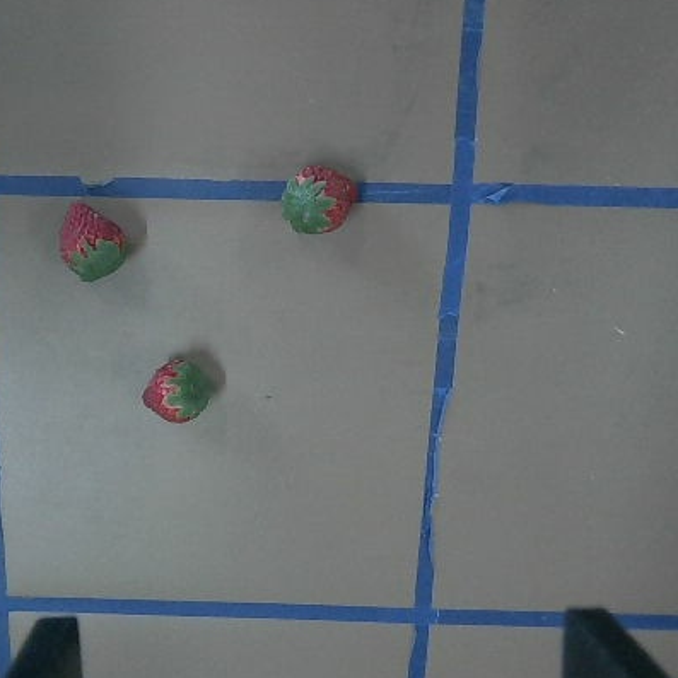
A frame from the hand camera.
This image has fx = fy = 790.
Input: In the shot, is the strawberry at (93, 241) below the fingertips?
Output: No.
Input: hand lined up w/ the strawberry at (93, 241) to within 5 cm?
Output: no
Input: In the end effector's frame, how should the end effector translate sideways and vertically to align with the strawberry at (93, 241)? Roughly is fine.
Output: 0.09 m left and 0.08 m up.
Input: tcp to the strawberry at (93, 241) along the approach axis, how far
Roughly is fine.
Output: 0.22 m forward.
